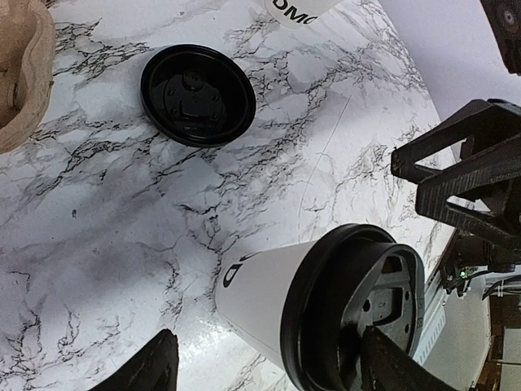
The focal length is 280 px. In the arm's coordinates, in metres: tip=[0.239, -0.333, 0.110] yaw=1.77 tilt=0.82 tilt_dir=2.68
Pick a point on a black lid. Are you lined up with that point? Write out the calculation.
Black lid: at (198, 97)
Where the gripper would land, going straight down: (268, 344)
Gap right in the picture ~ 0.001 m
Gap up in the picture ~ 0.155 m
Picture right, in the arm's axes = (cos(yaw), sin(yaw)) = (cos(1.77), sin(1.77)) = (-0.198, 0.980)
Picture up, in the arm's axes = (-sin(yaw), cos(yaw)) = (-0.980, -0.198)
Move = gap right * picture right + gap up * picture up = 0.001 * (-0.198, 0.980) + 0.155 * (-0.980, -0.198) = (-0.152, -0.030) m
Goal = tip + move = (0.239, -0.333) + (-0.152, -0.030) = (0.087, -0.363) m
Distance to move = sqrt((-0.152)**2 + (-0.030)**2) = 0.155 m
Lined up (within 0.02 m)? 0.155 >= 0.02, so no
